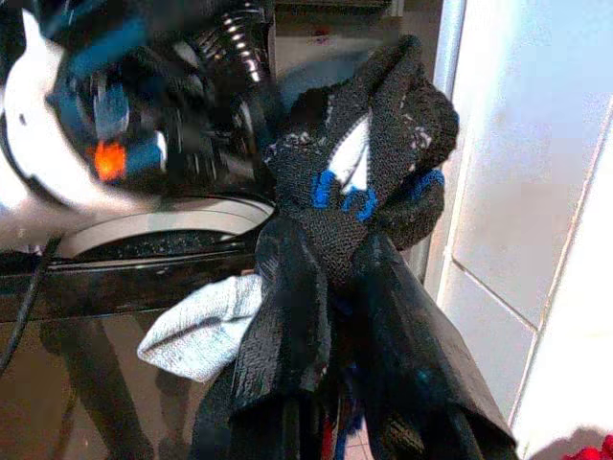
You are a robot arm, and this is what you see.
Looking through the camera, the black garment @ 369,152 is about 4 inches away.
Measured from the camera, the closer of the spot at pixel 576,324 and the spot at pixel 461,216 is the spot at pixel 576,324.
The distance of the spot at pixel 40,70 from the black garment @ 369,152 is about 4 inches.
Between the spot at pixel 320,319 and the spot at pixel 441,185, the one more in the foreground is the spot at pixel 320,319.
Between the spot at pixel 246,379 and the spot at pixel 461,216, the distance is 13 inches.
